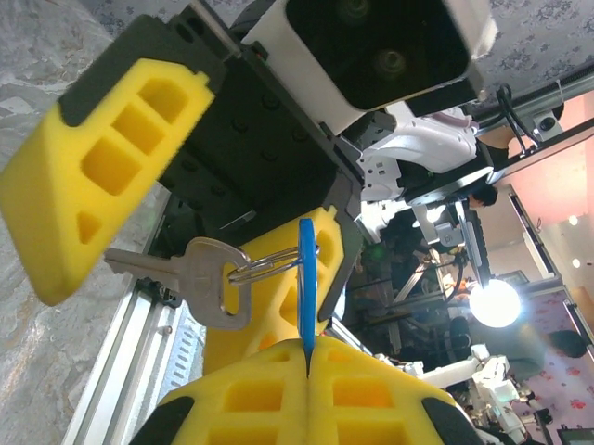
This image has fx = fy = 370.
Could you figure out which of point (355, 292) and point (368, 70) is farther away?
Point (355, 292).
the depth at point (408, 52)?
Approximately 4 inches.
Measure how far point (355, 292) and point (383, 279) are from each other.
Approximately 13 inches.
